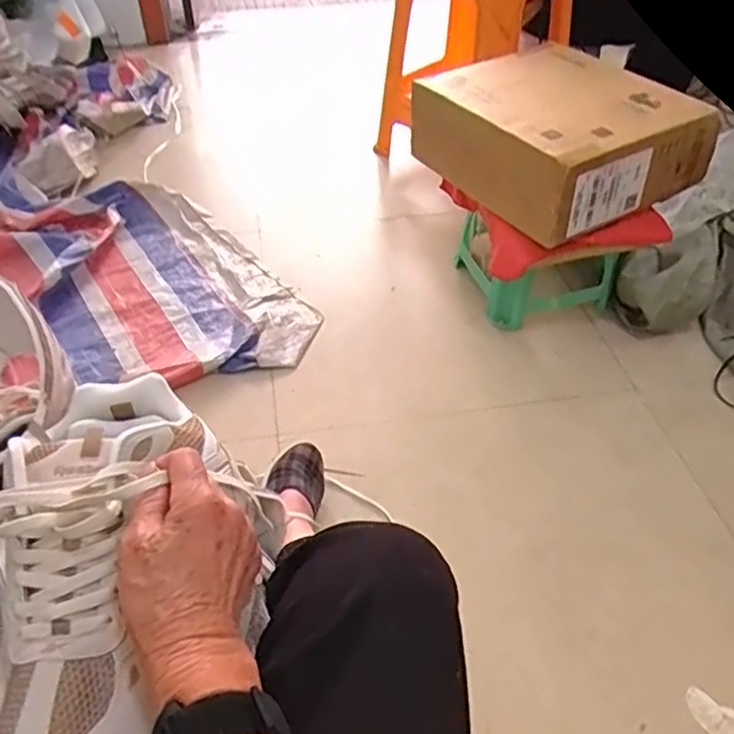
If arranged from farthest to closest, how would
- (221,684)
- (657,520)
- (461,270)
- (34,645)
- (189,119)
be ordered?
(189,119)
(461,270)
(657,520)
(34,645)
(221,684)

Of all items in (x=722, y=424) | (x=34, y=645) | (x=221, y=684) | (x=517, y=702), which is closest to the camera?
(x=221, y=684)

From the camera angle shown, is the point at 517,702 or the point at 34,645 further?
the point at 517,702

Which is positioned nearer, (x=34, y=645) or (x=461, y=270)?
(x=34, y=645)

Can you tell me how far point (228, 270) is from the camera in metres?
1.419

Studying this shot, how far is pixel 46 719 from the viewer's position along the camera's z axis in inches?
13.35

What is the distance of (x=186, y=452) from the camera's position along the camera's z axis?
382mm

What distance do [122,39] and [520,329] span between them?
1.771 metres

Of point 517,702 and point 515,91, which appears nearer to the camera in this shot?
point 517,702

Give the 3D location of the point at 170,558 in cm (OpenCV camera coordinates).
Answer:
(-10.2, 9.9, 33.4)

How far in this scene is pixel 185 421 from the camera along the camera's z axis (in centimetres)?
45.8

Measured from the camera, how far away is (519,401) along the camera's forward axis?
42.51 inches

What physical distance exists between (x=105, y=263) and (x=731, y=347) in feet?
4.290

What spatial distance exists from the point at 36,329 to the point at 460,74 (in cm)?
87.7

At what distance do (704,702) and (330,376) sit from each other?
690 mm

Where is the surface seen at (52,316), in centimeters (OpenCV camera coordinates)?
(-66.5, -10.6, 136.2)

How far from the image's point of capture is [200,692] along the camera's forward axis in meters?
0.296

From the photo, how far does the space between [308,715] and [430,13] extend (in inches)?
62.15

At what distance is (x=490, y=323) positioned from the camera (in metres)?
1.213

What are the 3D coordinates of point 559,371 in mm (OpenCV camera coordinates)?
(336, 8, 1135)

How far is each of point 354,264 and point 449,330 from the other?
33.0 cm

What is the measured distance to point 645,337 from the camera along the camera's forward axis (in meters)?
1.199

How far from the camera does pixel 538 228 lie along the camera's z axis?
3.283 feet
